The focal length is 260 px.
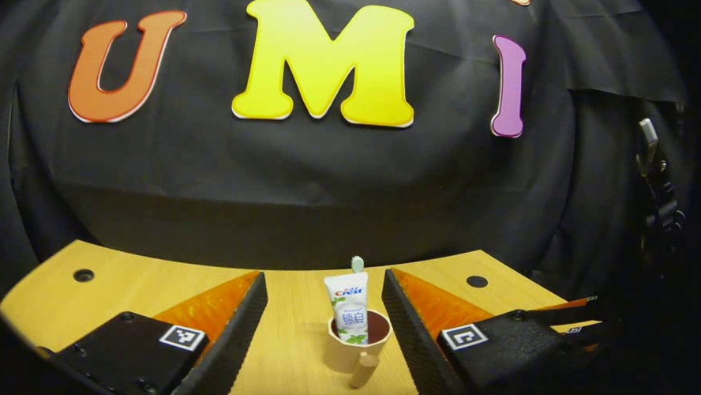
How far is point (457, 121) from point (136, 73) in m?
0.75

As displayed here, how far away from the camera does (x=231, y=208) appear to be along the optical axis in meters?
0.44

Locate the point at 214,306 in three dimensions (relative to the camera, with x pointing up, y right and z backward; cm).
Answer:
(-5.4, -5.5, -8.4)

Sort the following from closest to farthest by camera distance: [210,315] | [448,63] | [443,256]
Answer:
[210,315] < [448,63] < [443,256]

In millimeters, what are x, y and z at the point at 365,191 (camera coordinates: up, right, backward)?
(13, 31, -502)

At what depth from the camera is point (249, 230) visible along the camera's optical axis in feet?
1.49

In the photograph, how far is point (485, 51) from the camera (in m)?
0.52

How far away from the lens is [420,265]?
1.952 feet

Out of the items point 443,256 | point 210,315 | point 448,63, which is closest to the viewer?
point 210,315

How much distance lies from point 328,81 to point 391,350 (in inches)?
22.32

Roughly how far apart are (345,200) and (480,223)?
39.7cm

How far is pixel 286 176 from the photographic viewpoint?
1.489 ft

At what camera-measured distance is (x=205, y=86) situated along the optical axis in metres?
0.38

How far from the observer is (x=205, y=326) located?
0.07 m

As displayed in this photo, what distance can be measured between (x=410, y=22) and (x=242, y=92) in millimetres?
440

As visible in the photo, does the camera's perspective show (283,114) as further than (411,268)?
No

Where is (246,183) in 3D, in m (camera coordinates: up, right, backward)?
(0.026, -0.192, -0.437)

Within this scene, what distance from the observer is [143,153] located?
14.31 inches

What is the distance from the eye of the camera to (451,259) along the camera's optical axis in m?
0.63

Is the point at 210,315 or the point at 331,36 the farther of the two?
the point at 331,36

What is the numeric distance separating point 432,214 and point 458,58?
0.45m

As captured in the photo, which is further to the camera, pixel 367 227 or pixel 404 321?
pixel 367 227

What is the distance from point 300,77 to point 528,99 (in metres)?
0.70
